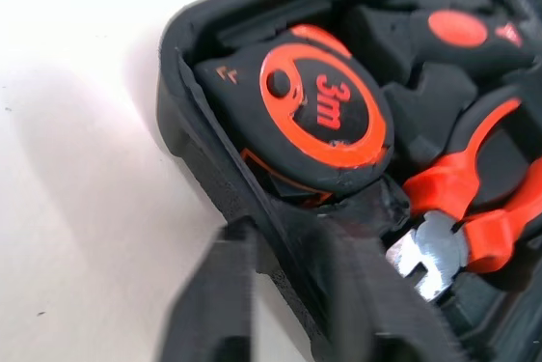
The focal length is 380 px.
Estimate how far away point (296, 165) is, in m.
0.103
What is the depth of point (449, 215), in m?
0.121
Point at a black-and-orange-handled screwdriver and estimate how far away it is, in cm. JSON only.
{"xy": [392, 41], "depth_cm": 13.5}
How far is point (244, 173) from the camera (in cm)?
9.8
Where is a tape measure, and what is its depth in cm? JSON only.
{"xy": [306, 114], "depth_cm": 10.8}
